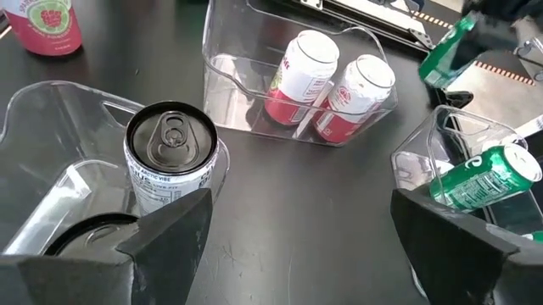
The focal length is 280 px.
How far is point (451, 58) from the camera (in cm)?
47.2
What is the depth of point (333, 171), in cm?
40.1
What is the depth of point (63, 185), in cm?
27.7
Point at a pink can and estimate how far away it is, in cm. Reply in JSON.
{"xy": [42, 19], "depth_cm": 29.9}
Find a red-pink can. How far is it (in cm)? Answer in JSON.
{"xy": [357, 97], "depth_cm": 33.8}
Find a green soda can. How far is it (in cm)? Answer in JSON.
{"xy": [501, 173], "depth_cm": 33.5}
